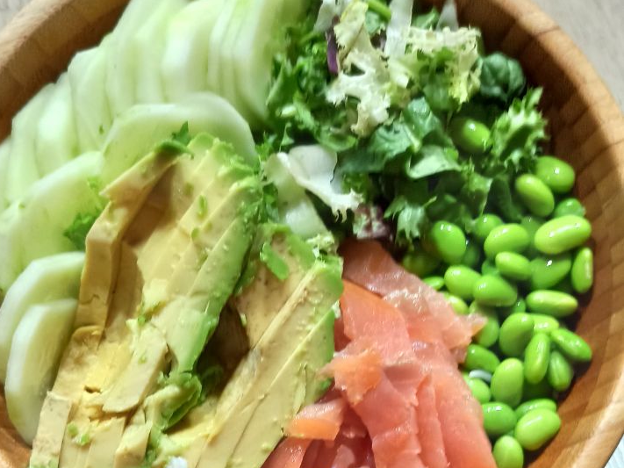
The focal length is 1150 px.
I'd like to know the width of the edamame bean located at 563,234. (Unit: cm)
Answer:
1.0 centimetres.
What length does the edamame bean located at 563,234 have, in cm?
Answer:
1.8 centimetres.
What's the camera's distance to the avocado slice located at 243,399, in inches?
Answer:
12.9 inches.
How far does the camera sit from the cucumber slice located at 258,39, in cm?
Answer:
35.0 centimetres.
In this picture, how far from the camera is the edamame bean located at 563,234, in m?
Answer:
0.347 metres.
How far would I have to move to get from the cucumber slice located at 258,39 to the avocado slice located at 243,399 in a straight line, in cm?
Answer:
11.1 centimetres.
